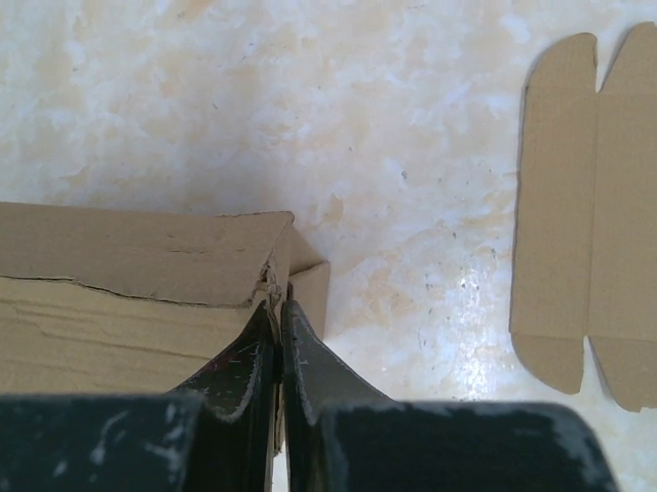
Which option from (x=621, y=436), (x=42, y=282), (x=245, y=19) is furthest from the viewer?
(x=245, y=19)

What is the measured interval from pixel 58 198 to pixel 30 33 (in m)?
0.148

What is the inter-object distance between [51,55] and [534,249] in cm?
41.6

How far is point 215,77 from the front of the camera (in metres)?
0.348

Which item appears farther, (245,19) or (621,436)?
(245,19)

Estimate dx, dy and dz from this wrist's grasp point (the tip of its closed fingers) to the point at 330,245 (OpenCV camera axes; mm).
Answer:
(16, -22, 187)

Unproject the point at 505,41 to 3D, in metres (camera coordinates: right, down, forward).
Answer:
(0.129, -0.150, 0.335)

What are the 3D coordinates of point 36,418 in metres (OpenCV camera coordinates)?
(-0.021, 0.013, 0.030)

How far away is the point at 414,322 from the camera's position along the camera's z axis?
32.8 centimetres

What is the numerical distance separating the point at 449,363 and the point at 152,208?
0.255 metres

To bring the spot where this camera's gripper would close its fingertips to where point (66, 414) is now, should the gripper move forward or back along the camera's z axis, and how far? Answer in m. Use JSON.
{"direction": "back", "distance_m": 0.117}

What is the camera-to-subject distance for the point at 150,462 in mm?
29

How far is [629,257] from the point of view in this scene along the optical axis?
319 millimetres

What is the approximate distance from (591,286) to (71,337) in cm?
32.1

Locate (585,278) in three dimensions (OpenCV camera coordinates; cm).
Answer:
(17.7, 2.2, 32.1)

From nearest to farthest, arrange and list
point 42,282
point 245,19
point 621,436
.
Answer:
point 42,282
point 621,436
point 245,19

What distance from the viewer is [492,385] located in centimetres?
32.2

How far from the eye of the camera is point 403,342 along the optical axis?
0.327 m

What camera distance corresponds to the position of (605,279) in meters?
0.320

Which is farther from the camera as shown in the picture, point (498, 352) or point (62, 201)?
point (62, 201)

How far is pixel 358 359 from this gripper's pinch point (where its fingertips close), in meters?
0.195

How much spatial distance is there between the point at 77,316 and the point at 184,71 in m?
0.261

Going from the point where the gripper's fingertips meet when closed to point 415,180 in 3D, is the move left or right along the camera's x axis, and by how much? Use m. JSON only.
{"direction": "right", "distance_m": 0.079}

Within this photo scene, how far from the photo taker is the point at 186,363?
0.506 feet

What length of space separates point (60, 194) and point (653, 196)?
44.7cm

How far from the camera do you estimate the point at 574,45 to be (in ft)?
1.080

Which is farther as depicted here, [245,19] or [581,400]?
[245,19]
